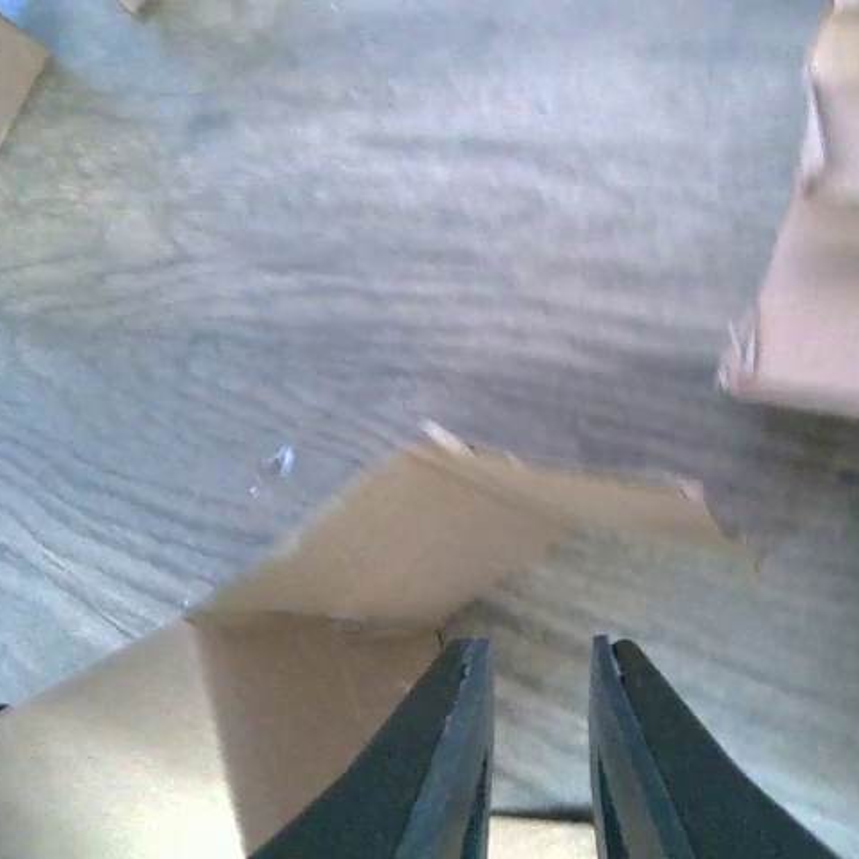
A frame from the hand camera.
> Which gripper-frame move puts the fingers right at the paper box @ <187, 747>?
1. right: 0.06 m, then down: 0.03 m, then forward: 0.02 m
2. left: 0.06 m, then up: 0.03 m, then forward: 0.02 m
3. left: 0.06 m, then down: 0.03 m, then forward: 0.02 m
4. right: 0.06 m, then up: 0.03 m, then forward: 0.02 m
3
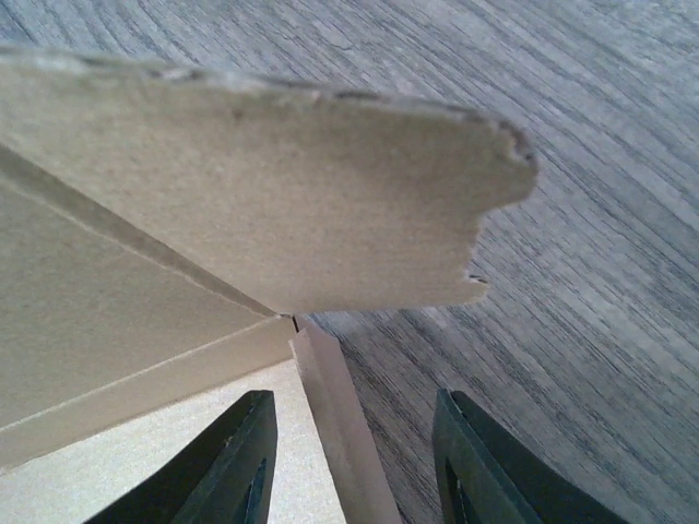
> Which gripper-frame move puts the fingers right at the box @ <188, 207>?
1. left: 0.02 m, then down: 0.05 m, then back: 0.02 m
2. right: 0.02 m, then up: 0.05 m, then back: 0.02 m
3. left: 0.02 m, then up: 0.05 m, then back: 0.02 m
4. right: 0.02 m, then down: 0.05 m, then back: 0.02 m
3
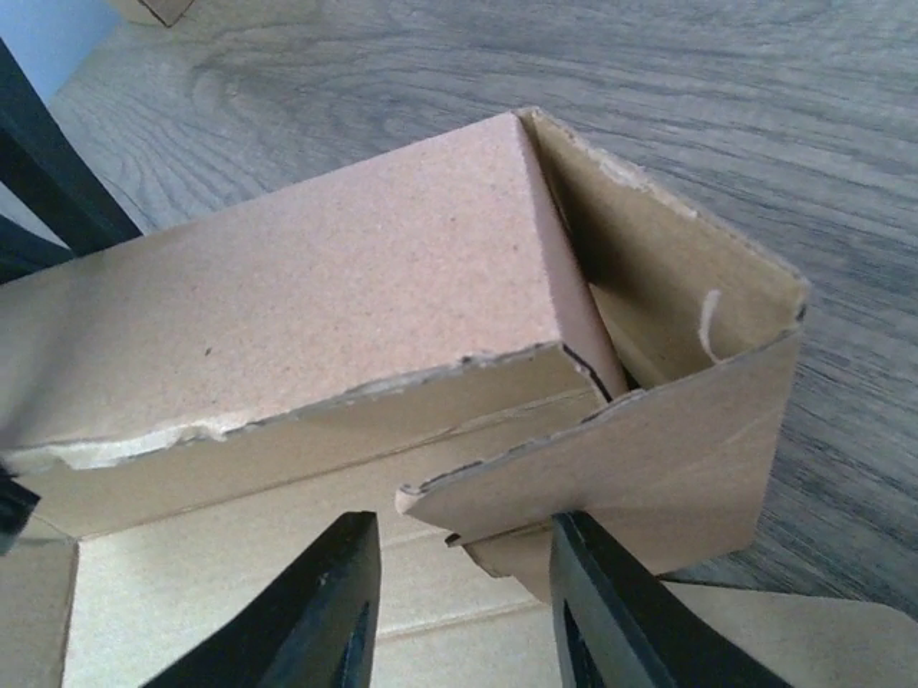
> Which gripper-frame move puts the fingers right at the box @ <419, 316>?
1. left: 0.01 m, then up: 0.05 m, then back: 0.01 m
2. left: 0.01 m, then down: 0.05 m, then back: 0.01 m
1
